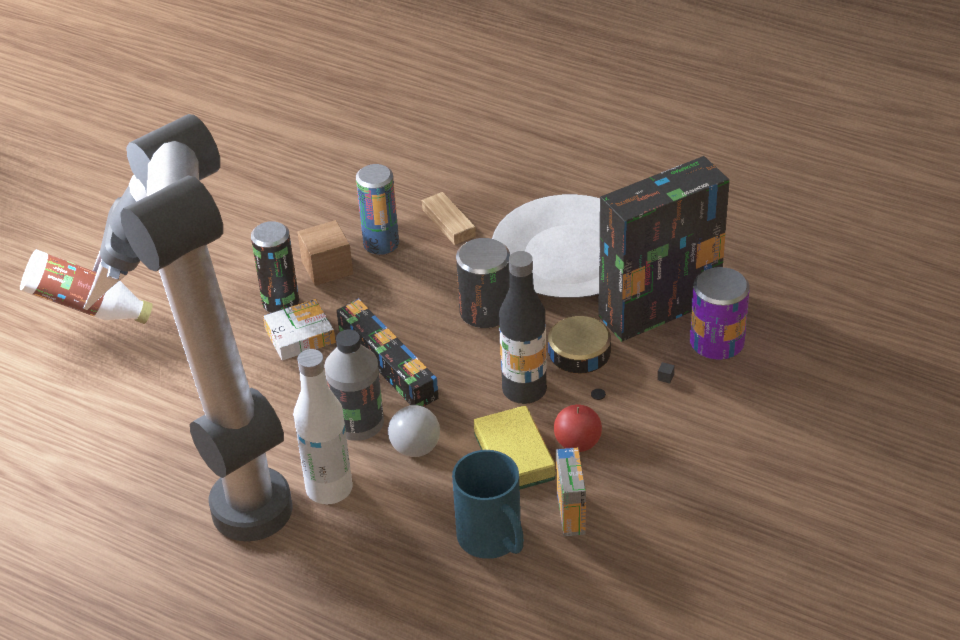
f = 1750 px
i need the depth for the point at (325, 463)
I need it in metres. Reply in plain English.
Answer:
From the viewpoint of this photo, the point at (325, 463) is 2.16 m away.
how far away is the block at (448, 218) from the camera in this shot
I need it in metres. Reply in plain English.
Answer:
The distance from the camera to the block at (448, 218) is 2.58 m.
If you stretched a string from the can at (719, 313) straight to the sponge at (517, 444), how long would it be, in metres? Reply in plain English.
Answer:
Going straight from the can at (719, 313) to the sponge at (517, 444) covers 0.33 m.
